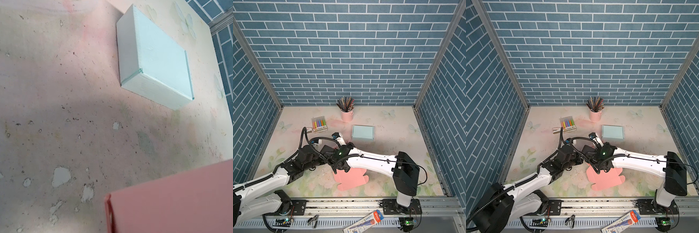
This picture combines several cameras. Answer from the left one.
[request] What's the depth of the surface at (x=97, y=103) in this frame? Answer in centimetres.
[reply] Roughly 24.0 centimeters.
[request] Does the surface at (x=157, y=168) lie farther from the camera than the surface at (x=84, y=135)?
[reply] Yes.
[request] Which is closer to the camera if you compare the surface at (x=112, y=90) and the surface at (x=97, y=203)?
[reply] The surface at (x=97, y=203).
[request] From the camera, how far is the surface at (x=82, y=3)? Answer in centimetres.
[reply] Roughly 27.9 centimeters.
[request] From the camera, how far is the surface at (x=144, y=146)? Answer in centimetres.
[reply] Roughly 27.7 centimeters.
